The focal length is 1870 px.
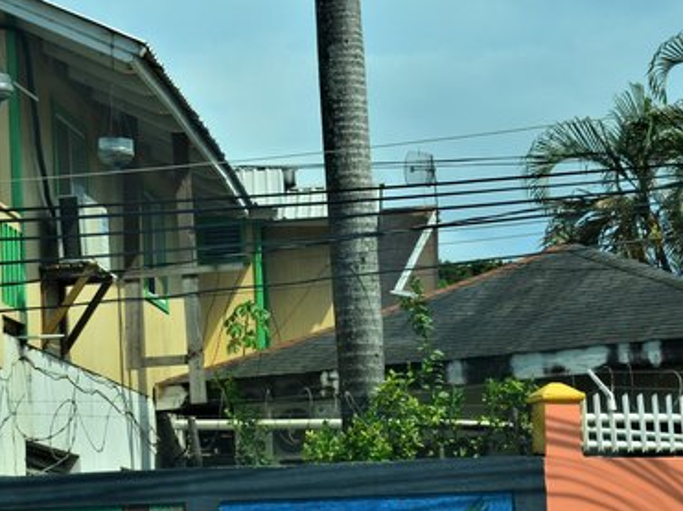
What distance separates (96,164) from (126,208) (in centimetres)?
97

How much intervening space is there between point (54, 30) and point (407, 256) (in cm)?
1231

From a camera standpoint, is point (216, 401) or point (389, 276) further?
point (389, 276)

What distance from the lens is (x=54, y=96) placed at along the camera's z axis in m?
19.8

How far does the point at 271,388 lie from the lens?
849 inches

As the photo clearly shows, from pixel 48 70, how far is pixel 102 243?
2736mm

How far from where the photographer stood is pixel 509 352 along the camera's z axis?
66.5 ft

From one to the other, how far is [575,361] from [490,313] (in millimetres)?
2262

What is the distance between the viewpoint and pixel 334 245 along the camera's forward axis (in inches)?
658

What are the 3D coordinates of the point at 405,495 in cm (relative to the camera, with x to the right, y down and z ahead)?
(49, 183, 1431)

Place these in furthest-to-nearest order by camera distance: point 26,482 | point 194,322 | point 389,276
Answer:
point 389,276, point 194,322, point 26,482

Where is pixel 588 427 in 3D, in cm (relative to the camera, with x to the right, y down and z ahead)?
(194, 136, 1494)

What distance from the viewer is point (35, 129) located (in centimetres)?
1888

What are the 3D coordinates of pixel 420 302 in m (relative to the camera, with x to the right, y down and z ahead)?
(0.75, 0.45, 17.85)

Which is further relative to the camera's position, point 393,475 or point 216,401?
point 216,401

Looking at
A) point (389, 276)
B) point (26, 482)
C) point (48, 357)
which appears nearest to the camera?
point (26, 482)

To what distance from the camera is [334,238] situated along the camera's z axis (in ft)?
54.3

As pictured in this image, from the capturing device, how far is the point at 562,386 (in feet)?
48.7

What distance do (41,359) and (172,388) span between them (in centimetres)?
553

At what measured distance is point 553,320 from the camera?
21143mm

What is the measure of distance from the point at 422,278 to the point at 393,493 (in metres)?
16.9

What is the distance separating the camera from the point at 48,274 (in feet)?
58.5

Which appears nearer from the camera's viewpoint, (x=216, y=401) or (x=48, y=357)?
(x=48, y=357)
